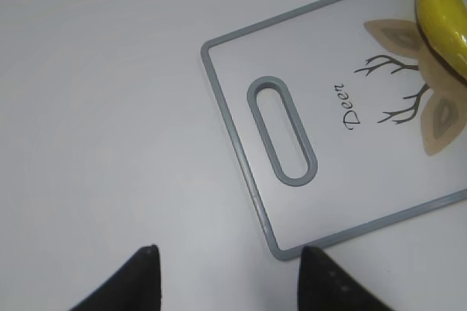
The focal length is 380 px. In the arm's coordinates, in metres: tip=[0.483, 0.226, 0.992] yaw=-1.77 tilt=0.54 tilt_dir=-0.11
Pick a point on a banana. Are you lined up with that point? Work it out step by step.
Banana: pixel (441, 18)
Where the gripper would land: (237, 255)
Error right in the image ≈ 0.176 m
Error up in the image ≈ 0.206 m
Image right, in the arm's axes = (cos(yaw), sin(yaw)) = (cos(-1.77), sin(-1.77)) = (-0.198, -0.980)
Image up, in the arm's axes = (-sin(yaw), cos(yaw)) = (0.980, -0.198)
Move = error right * image right + error up * image up = 0.176 * (-0.198, -0.980) + 0.206 * (0.980, -0.198) = (0.167, -0.213) m
Target = tip + move = (0.483, 0.226) + (0.167, -0.213) = (0.650, 0.013) m
Length of the move = sqrt(0.167^2 + (-0.213)^2) = 0.271 m
Lined up (within 0.02 m)? 0.271 >= 0.02, so no
